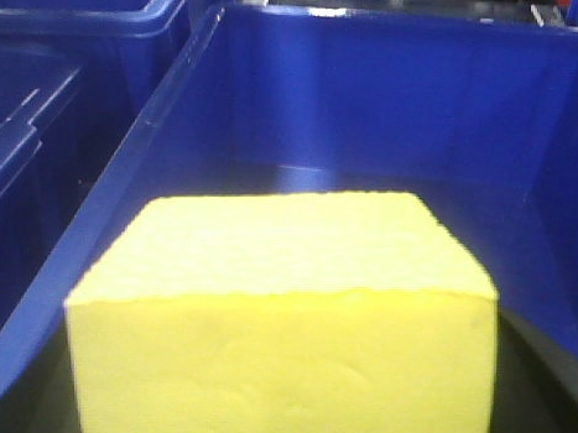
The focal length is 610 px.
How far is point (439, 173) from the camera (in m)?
0.634
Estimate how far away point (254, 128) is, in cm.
62.9
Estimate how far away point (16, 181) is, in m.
0.404
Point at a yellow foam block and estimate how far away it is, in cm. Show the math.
Pixel: (287, 348)
Endpoints: (71, 347), (494, 347)
Apparent span = 494 − 71 = 423 px
True span ≈ 5.4 cm
Depth = focal length × true span / apparent span = 610 × 5.4 / 423 = 7.8 cm
